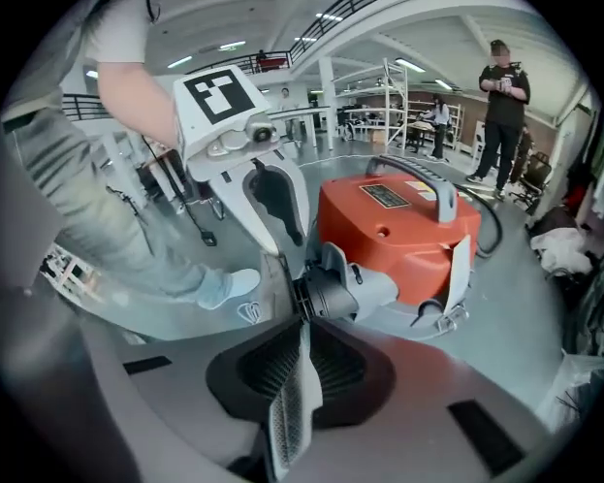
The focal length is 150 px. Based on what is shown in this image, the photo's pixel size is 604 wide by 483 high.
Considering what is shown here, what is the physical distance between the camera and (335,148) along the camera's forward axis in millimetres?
2102

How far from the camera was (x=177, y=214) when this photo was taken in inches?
50.80

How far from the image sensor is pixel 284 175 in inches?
5.53

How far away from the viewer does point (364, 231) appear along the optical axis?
11.3cm

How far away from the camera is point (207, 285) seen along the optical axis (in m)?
0.43

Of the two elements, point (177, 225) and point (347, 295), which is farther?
point (177, 225)

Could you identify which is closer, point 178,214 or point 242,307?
point 242,307

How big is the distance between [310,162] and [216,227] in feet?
4.34

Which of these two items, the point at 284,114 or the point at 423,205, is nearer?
the point at 423,205

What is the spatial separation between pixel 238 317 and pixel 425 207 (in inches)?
23.46

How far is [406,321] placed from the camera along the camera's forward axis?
123 millimetres

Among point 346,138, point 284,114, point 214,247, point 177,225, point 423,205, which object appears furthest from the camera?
point 346,138

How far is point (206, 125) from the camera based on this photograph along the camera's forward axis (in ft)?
0.28

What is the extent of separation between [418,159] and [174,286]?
101.54 inches

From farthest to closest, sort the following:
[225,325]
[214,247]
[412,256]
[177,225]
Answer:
1. [177,225]
2. [214,247]
3. [225,325]
4. [412,256]

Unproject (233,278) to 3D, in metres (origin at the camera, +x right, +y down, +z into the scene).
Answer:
(-0.261, 0.141, 0.515)

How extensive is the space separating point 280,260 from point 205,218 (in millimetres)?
1219

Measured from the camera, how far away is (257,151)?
12.3 centimetres

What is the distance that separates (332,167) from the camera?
1424mm

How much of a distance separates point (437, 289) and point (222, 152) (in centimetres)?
23.4

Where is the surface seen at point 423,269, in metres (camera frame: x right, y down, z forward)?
(0.102, 0.023, 0.101)

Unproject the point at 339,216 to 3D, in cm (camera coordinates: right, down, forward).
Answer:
(3.6, -2.4, 13.6)

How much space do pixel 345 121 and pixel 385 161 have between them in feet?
11.67
